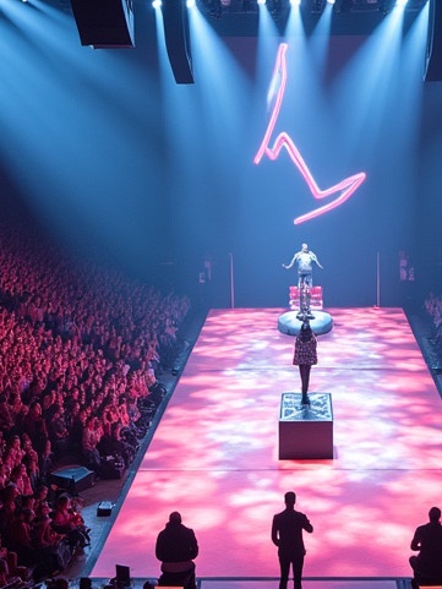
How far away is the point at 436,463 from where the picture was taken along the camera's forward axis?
1408 cm

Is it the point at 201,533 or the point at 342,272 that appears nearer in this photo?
the point at 201,533

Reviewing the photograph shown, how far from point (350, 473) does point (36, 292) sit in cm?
935

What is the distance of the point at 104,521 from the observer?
496 inches

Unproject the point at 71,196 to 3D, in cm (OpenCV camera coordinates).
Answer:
(-420, -278, 2795)

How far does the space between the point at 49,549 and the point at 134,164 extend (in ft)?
58.0

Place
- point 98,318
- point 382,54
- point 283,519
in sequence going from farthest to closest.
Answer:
point 382,54
point 98,318
point 283,519

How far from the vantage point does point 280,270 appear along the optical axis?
26.8 m

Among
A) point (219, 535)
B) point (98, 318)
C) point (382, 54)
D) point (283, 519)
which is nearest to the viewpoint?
point (283, 519)

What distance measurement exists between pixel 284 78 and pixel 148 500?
15514mm

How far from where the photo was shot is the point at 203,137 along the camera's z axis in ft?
87.7

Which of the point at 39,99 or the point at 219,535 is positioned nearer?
the point at 219,535

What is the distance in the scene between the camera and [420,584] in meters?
9.44

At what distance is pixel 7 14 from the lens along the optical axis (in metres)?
25.4

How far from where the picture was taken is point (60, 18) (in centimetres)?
2579

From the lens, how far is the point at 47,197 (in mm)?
27942

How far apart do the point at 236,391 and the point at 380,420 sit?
310 cm

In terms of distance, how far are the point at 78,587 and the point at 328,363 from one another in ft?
35.8

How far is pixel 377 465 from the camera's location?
1403 cm

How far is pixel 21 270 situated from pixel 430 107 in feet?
38.9

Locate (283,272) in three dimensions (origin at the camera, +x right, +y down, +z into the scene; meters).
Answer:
(1.73, -0.61, 26.88)

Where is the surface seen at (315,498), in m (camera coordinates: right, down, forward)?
(1.24, 2.68, 12.89)

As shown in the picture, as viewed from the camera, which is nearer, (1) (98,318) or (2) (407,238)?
(1) (98,318)
